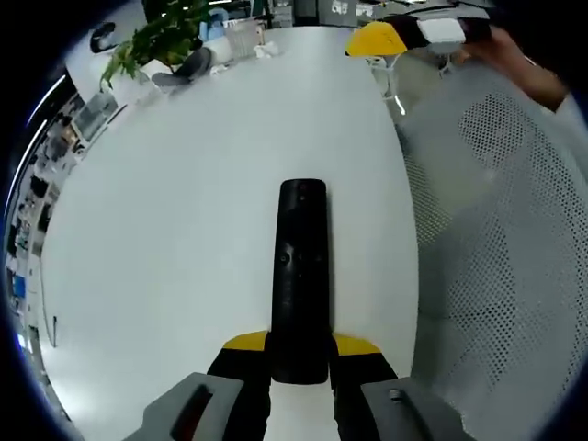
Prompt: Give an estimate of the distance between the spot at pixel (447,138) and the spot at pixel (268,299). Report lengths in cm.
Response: roughly 21.6 cm

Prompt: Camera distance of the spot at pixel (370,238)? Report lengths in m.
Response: Roughly 0.146 m from the viewpoint.

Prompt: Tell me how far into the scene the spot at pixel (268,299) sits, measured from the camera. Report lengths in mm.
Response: 132 mm or so.

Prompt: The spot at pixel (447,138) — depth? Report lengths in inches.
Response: The camera is 5.2 in from the spot at pixel (447,138).

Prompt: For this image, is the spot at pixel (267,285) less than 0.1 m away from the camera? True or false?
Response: false

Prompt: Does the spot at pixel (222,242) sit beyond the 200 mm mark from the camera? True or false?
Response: false

